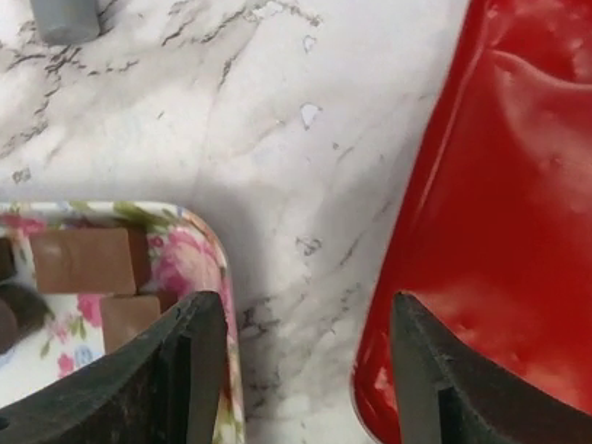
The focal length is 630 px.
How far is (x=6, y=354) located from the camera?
234mm

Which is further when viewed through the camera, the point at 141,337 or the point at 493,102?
the point at 493,102

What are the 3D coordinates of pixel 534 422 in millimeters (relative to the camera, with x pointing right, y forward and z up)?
(28, 72, -23)

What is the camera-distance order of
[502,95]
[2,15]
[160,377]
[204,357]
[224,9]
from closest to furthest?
[160,377], [204,357], [502,95], [224,9], [2,15]

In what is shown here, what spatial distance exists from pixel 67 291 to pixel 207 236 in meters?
0.050

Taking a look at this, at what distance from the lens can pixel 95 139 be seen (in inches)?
8.48

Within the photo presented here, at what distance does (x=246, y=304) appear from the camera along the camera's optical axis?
209 mm

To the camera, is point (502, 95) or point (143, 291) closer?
point (502, 95)

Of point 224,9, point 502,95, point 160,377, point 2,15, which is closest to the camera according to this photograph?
point 160,377

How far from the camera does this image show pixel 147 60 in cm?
20.6

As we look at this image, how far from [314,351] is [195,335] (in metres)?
0.093

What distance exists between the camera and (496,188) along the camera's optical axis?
0.589 feet

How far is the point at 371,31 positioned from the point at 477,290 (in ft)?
0.271

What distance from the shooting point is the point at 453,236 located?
0.185 m

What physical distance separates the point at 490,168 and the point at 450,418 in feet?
0.377

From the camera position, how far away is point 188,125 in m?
0.205

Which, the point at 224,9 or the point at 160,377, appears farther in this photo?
the point at 224,9

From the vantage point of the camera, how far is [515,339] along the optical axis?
0.602 feet

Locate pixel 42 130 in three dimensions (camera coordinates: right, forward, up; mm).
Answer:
(-87, 221, 31)

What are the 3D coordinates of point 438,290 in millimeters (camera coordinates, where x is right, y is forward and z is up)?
(43, 188, -21)

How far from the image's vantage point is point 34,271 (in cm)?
22.1

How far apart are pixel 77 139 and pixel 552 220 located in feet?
0.507

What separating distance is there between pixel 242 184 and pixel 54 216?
0.206ft
